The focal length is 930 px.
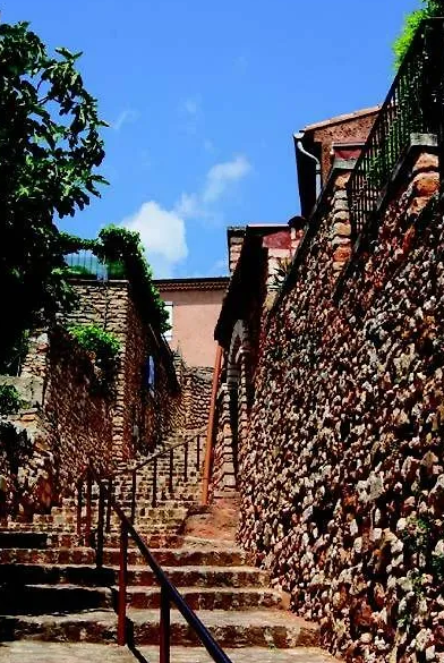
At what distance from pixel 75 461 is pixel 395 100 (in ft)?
43.1

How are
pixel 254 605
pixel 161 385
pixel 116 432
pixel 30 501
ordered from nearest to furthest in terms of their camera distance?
1. pixel 254 605
2. pixel 30 501
3. pixel 116 432
4. pixel 161 385

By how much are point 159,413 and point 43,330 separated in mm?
10709

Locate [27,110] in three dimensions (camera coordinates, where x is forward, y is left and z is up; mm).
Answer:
(7322, 1541, 1752)

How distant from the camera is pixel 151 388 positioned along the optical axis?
1008 inches

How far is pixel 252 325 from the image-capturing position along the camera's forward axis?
511 inches

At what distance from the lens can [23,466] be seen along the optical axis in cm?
1502

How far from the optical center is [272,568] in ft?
28.8

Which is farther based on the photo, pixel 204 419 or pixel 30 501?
pixel 204 419

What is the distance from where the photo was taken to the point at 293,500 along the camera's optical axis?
27.6 ft

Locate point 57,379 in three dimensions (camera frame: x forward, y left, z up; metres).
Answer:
(17.77, 3.16, -0.91)

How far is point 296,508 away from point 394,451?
2.76 m

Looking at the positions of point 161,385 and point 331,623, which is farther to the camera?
point 161,385

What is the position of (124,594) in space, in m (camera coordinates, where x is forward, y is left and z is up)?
(6.58, 0.69, -1.86)

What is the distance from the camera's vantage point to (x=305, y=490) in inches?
315

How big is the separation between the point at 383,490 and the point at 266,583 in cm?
320

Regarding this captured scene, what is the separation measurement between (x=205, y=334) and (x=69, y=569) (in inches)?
1044

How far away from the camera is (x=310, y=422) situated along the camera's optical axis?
8.14m

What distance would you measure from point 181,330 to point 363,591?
29017mm

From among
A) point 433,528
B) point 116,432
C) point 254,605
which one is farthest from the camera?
point 116,432

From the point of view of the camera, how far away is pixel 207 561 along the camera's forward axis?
935 cm

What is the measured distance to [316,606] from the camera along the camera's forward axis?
23.3ft

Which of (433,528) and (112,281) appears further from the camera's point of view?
(112,281)
